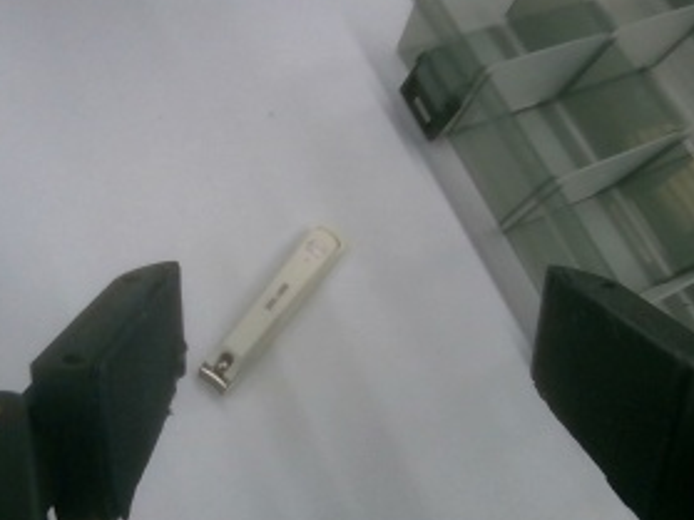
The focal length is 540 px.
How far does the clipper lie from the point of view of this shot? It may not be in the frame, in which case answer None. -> 17.7 cm.
